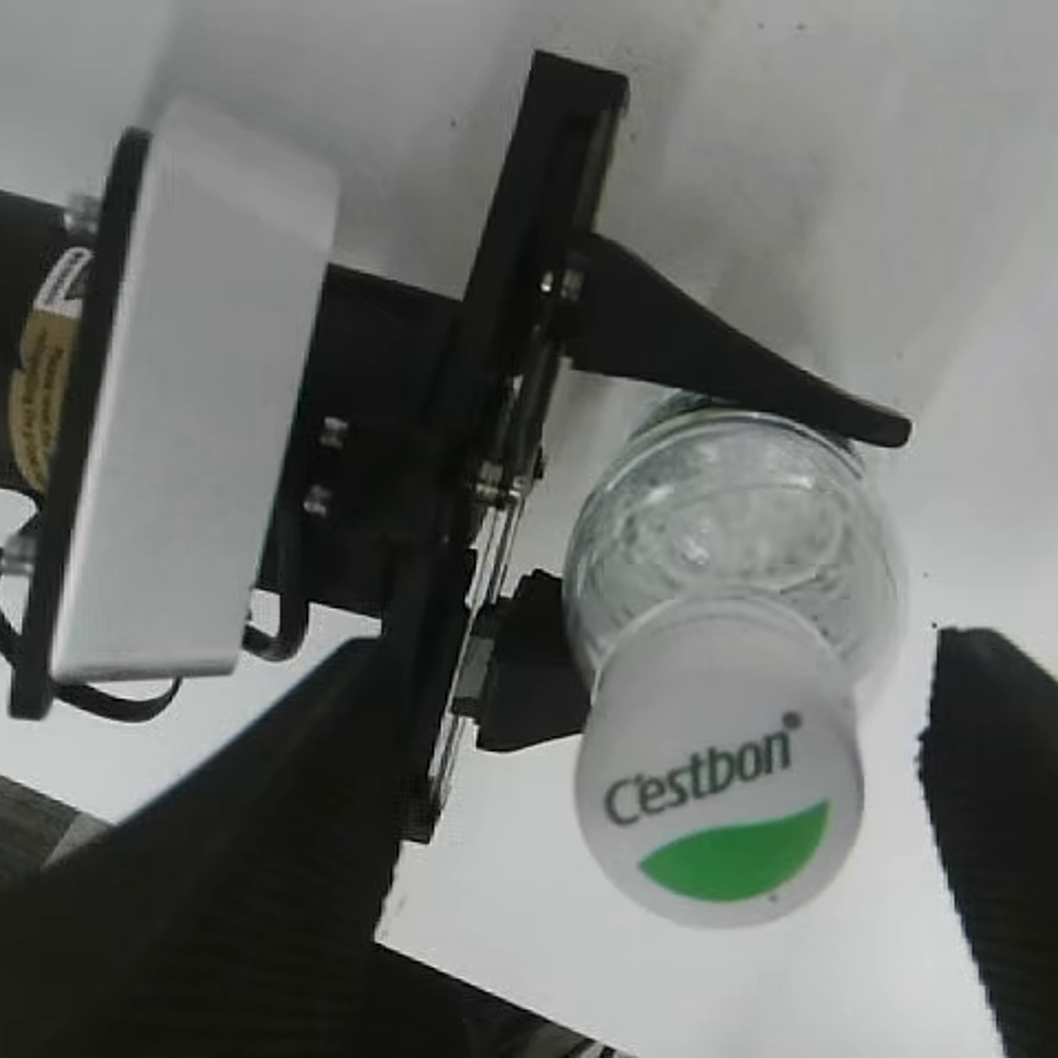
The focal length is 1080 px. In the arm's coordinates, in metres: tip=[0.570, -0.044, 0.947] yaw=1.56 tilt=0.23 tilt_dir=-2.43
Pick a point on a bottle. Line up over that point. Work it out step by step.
Bottle: at (754, 627)
Where the gripper would land: (670, 711)
Gap right in the image ~ 0.009 m
Gap up in the image ~ 0.008 m
Image right, in the arm's axes = (cos(yaw), sin(yaw)) = (cos(1.56), sin(1.56)) = (0.011, 1.000)
Image up, in the arm's axes = (-sin(yaw), cos(yaw)) = (-1.000, 0.011)
Move = gap right * image right + gap up * image up = 0.009 * (0.011, 1.000) + 0.008 * (-1.000, 0.011) = (-0.008, 0.009) m
Goal = tip + move = (0.570, -0.044) + (-0.008, 0.009) = (0.562, -0.035) m
Length of the move = sqrt((-0.008)**2 + 0.009**2) = 0.012 m
Already lined up (within 0.02 m)? 0.012 < 0.02, so yes
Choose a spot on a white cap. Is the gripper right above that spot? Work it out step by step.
White cap: at (721, 783)
Where the gripper would land: (670, 711)
Gap right in the image ~ 0.006 m
Gap up in the image ~ -0.008 m
Image right, in the arm's axes = (cos(yaw), sin(yaw)) = (cos(1.56), sin(1.56)) = (0.011, 1.000)
Image up, in the arm's axes = (-sin(yaw), cos(yaw)) = (-1.000, 0.011)
Move = gap right * image right + gap up * image up = 0.006 * (0.011, 1.000) + (-0.008) * (-1.000, 0.011) = (0.008, 0.006) m
Goal = tip + move = (0.570, -0.044) + (0.008, 0.006) = (0.578, -0.038) m
Length of the move = sqrt(0.008**2 + 0.006**2) = 0.010 m
Lined up (within 0.02 m)? 0.010 < 0.02, so yes
